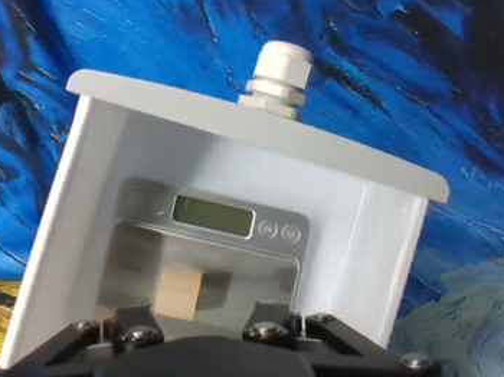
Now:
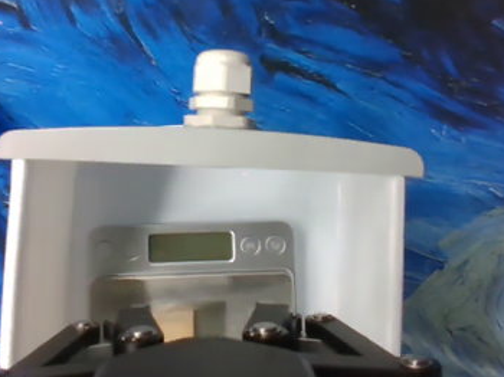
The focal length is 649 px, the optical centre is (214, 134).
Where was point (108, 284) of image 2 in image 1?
[131, 230]
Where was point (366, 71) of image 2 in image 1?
[413, 97]
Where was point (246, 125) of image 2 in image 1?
[294, 117]
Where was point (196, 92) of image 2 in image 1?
[255, 76]
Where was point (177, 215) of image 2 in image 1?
[208, 183]
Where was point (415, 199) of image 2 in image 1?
[429, 229]
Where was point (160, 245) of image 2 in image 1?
[186, 206]
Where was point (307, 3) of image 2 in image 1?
[373, 19]
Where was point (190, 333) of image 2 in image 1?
[194, 299]
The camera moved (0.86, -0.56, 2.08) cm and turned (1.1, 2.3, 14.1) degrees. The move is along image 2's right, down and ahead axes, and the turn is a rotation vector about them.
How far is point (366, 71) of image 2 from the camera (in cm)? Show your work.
Same point in image 1: (413, 97)
Lens distortion: small
Without the rotation = (413, 97) rotated by (-1.1, -2.3, -14.1) degrees = (372, 66)
Parallax in x = 372 - 366 = 6 px, too small to triangulate
Depth: about 44.5 cm
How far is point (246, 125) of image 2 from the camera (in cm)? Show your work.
Same point in image 1: (294, 117)
Lens distortion: small
Without the rotation = (294, 117) rotated by (-1.1, -2.3, -14.1) degrees = (263, 114)
Parallax in x = 263 - 246 = 17 px
Pixels from centre = 263 - 214 = 49 px
Depth = (focal length * move right - pixels from centre * move ahead) / parallax = (649 * 0.86 - 49 * 2.08) / 17 = (558.14 - 101.92) / 17 = 456.22 / 17 = 26.8 cm
